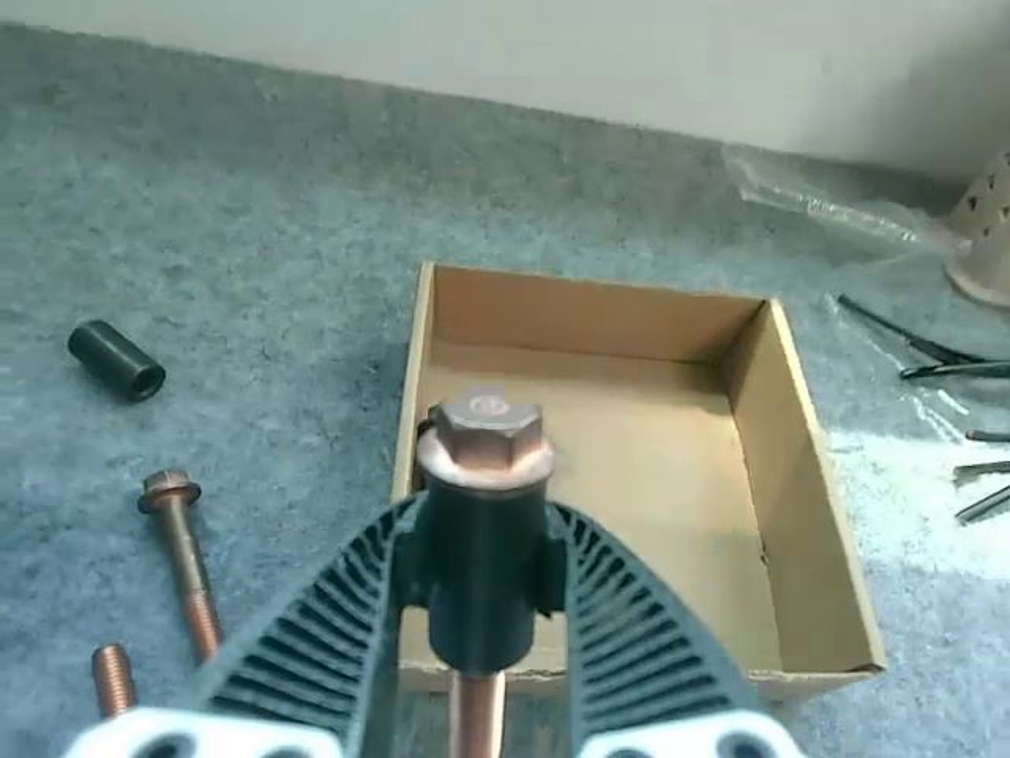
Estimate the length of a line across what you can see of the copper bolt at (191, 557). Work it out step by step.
True size ≈ 5.8 cm
Edges: (159, 473), (220, 629)
Apparent size = sqrt((220 - 159)^2 + (629 - 473)^2) = 168 px
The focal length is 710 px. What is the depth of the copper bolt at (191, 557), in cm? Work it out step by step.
Depth = focal length * true size / apparent size = 710 * 5.8 / 168 = 24.5 cm
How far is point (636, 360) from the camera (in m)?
0.34
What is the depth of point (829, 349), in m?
0.36
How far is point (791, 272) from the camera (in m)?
0.40
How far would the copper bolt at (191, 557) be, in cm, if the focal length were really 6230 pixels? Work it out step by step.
Depth = focal length * true size / apparent size = 6230 * 5.8 / 168 = 215.1 cm
